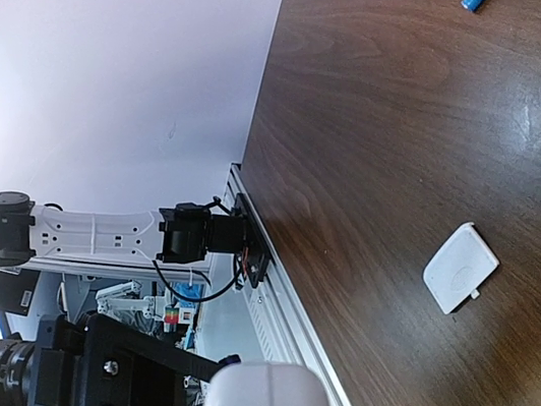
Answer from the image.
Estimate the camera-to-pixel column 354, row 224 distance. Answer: 299 mm or so.
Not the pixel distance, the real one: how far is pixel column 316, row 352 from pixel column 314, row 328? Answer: Just about 26 mm.
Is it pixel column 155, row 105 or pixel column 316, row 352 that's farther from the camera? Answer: Pixel column 155, row 105 is further.
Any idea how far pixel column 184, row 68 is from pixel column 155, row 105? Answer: It comes to 89 mm.
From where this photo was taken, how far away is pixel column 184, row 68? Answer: Close to 593 mm.
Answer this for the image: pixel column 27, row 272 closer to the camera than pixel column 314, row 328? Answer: Nope.
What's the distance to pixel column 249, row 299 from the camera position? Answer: Maybe 530 mm.
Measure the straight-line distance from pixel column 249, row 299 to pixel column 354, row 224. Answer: I'd say 288 mm.
